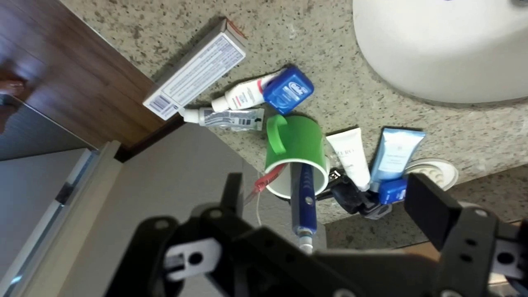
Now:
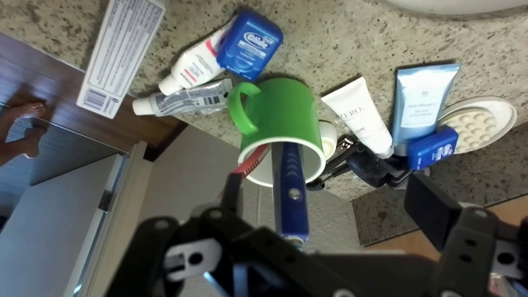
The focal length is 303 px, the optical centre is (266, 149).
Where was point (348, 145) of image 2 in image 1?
[336, 176]
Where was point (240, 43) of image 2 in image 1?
[284, 87]
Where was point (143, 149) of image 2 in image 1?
[115, 148]
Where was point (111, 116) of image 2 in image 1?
[165, 118]
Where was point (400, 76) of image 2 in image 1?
[385, 133]
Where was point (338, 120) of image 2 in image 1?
[333, 156]
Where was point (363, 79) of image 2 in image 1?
[359, 129]
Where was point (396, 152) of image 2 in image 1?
[370, 188]
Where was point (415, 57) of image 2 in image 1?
[397, 121]
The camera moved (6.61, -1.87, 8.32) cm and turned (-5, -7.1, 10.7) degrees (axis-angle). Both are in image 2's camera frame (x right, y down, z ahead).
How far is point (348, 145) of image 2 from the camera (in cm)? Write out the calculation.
Same point in image 1: (336, 176)
Lens distortion: small
Without the rotation = (336, 176) rotated by (5, 7.1, -10.7) degrees = (378, 133)
Disparity in x = 378 − 348 = 30 px
Pixels from centre = 378 − 266 = 112 px
Depth = (focal length × move right − pixels from centre × move ahead) / disparity = (303 × 6.61 − 112 × 8.32) / 30 = (2002.83 − 931.84) / 30 = 1070.99 / 30 = 35.7 cm
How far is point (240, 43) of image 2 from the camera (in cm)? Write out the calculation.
Same point in image 1: (284, 87)
Lens distortion: small
Without the rotation = (284, 87) rotated by (5, 7.1, -10.7) degrees = (308, 52)
Disparity in x = 308 − 240 = 68 px
Pixels from centre = 308 − 266 = 42 px
Depth = (focal length × move right − pixels from centre × move ahead) / disparity = (303 × 6.61 − 42 × 8.32) / 68 = (2002.83 − 349.44) / 68 = 1653.39 / 68 = 24.3 cm
